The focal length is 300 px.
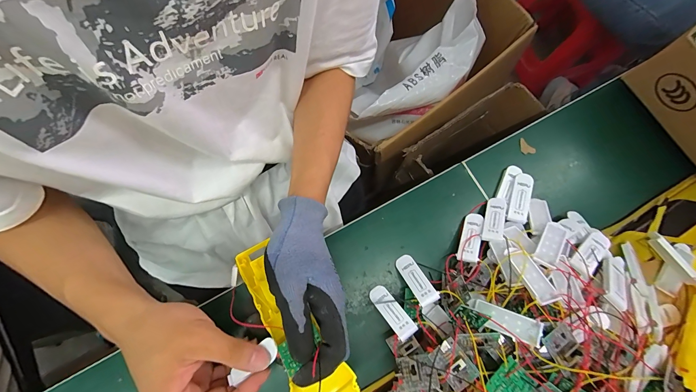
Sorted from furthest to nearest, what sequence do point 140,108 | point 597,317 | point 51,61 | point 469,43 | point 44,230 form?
point 469,43 > point 44,230 > point 597,317 > point 140,108 > point 51,61

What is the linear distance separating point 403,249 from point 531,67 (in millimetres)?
1098

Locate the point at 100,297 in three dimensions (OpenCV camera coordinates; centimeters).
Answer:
(-20.9, 8.6, 24.9)

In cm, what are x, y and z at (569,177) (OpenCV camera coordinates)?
(27.1, -2.2, 36.1)

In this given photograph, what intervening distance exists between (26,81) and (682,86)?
0.574m

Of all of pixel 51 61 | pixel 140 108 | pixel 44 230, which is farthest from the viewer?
pixel 44 230

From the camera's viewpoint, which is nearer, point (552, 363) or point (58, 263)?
point (552, 363)

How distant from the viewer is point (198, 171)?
1.061 feet

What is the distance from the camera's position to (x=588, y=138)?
38.1 cm

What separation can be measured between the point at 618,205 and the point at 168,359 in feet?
1.589

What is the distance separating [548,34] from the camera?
1110 mm

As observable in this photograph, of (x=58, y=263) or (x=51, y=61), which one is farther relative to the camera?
(x=58, y=263)

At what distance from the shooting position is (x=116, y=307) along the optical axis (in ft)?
0.807

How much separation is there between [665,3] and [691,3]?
0.136 feet

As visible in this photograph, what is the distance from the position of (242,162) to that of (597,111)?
1.496 ft

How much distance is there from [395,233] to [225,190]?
0.649ft

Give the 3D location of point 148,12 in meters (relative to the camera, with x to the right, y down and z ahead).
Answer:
(-0.129, -0.118, 0.191)

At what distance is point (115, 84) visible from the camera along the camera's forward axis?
203mm

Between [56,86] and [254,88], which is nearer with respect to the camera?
[56,86]

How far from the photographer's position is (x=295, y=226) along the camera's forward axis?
271 millimetres

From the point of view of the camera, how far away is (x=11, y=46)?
17.0 centimetres

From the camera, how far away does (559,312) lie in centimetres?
25.1

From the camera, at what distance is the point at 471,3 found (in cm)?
70.0
